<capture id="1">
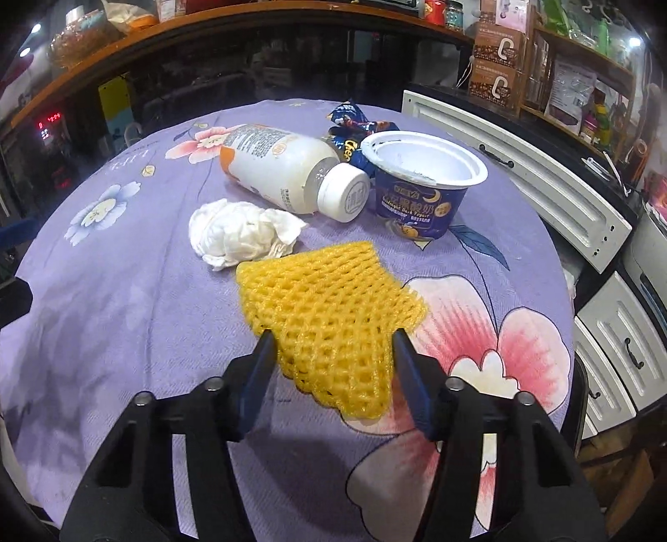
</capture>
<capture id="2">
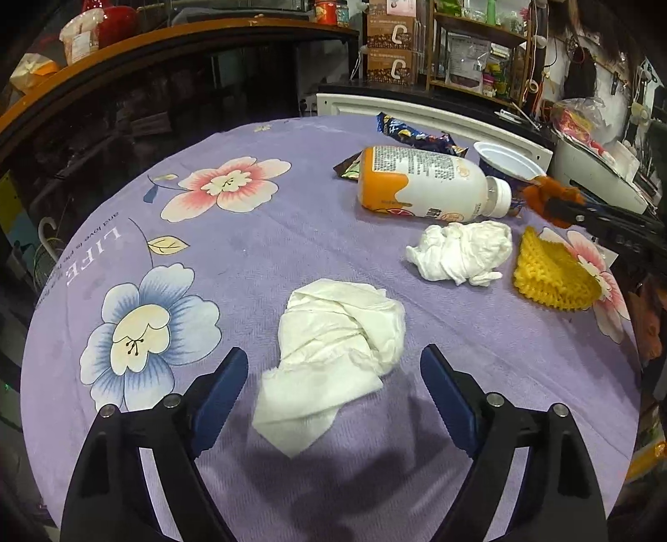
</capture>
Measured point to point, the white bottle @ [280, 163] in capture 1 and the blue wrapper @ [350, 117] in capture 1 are 128 mm apart.
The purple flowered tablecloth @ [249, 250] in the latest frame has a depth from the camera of 198 mm.
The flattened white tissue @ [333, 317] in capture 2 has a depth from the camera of 134 mm.
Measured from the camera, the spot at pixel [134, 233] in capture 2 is 226 mm away.
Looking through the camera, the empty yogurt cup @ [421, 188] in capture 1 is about 148 mm away.
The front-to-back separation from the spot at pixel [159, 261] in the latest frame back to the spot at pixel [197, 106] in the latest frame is 772 mm.
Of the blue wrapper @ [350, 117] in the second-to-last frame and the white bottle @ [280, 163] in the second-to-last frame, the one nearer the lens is the white bottle.
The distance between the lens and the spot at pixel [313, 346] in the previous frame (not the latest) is 108 mm.
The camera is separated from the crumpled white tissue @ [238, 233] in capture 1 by 145 mm.
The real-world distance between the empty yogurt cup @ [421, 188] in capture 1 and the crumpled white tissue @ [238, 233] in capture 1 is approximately 116 mm.
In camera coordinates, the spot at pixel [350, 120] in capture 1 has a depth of 222 mm.
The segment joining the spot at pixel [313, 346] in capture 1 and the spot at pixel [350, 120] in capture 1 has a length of 214 mm.
